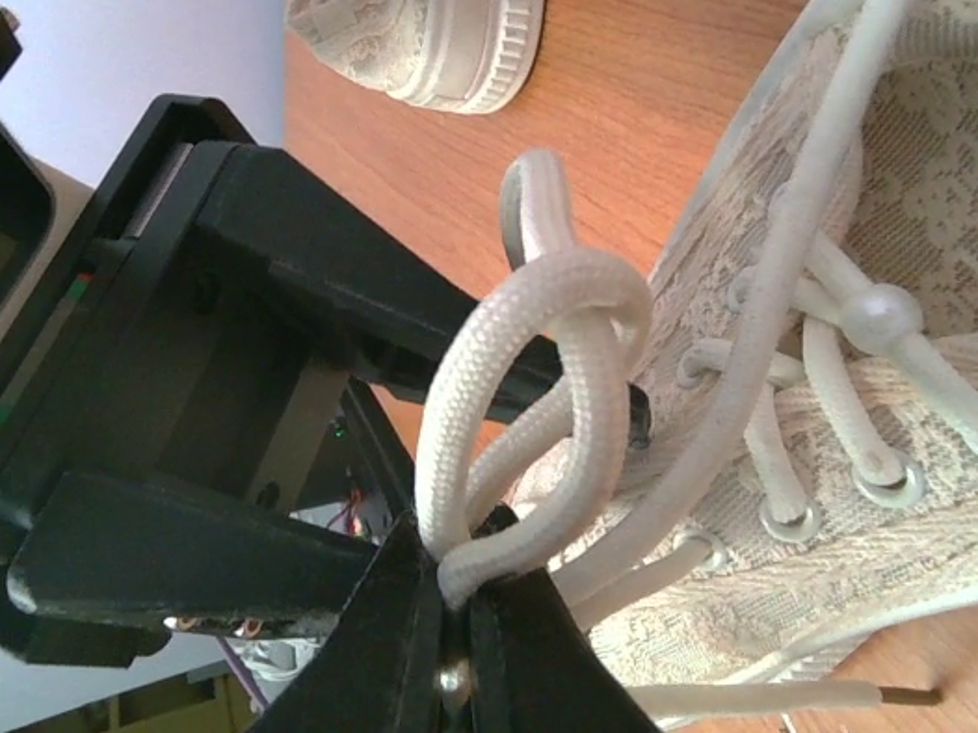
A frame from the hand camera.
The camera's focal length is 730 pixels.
Input: width of the white bead at (878, 315) (inches)?
Output: 0.4 inches
Input: Quick one: depth of the white bead at (878, 315)?
a) 1.8 inches b) 3.9 inches c) 18.1 inches d) 8.4 inches
Output: b)
